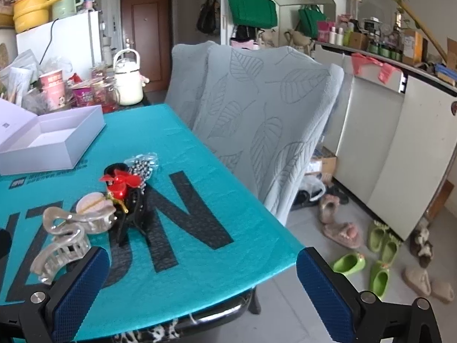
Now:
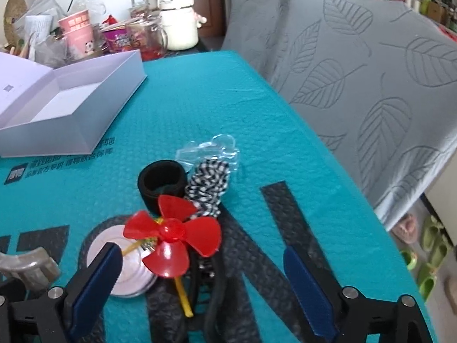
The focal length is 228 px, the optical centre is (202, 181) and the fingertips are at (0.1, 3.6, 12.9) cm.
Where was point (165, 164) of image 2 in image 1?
[117, 165]
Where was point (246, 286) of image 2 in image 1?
[159, 214]
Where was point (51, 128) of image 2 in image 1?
[47, 151]
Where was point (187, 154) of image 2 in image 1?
[130, 161]
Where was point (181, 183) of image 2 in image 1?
[125, 171]
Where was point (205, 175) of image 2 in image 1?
[137, 165]
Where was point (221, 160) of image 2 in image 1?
[146, 159]
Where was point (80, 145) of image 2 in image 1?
[67, 162]
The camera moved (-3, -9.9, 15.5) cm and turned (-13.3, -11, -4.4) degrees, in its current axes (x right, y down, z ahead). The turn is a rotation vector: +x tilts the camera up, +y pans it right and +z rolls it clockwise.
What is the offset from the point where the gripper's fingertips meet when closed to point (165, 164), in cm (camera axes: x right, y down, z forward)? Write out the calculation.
Match in image 1: (117, 165)
Lens distortion: small
With the camera's turn undone = (117, 165) rotated by (13.3, 11, 4.4) degrees = (165, 107)
Parallax in y = 107 - 164 = -57 px
Pixels from centre = 107 - 181 = -74 px
Depth = (focal length × move down - pixels from centre × move ahead) / parallax = (228 × (-9.9) - (-74) × 15.5) / (-57) = (-2257.2 - (-1147)) / (-57) = -1110.2 / (-57) = 19.5 cm
Right of the camera = (x - centre x) × depth / focal length = (165 - 202) × 19.5 / 228 = -3.2 cm
Down from the camera = (y - centre y) × depth / focal length = (164 - 181) × 19.5 / 228 = -1.5 cm
From the fingertips = (right, down, depth) - fingertips = (-3.2, -1.5, 19.5) - (0.1, 3.6, 12.9) = (-3.3, -5.1, 6.6) cm
Would the fingertips close on that exact spot? no
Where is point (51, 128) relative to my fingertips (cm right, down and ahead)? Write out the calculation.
Match in image 1: (47, 151)
Lens distortion: too large to triangulate
Depth ≈ 22.4 cm
Right of the camera ≈ -18.2 cm
Down from the camera ≈ -6.3 cm
From the fingertips = (right, down, depth) - fingertips = (-18.2, -6.3, 22.4) - (0.1, 3.6, 12.9) = (-18.3, -9.9, 9.5) cm
Would the fingertips close on that exact spot? no
